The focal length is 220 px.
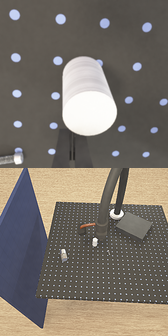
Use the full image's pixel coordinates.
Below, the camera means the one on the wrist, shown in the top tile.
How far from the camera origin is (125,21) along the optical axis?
14.1cm

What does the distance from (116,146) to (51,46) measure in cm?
10.3

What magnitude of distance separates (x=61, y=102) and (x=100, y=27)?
6.2 cm

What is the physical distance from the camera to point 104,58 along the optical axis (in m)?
0.151

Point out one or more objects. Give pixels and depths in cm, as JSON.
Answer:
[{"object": "cylinder", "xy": [87, 97], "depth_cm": 10.9}, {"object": "bolt", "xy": [5, 159], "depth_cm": 17.9}]

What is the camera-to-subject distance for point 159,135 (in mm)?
189

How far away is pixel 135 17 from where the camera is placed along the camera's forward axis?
0.140 meters

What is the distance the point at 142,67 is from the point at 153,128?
5.8 centimetres

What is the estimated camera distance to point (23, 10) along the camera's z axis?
132 mm

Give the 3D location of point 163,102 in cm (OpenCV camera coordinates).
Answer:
(6.1, 1.5, 17.3)

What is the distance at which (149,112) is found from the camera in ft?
0.579

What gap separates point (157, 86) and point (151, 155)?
0.070 meters

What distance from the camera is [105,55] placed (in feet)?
0.493

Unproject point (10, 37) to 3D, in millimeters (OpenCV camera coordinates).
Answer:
(-46, -29, 139)

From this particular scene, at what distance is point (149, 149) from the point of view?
196 mm
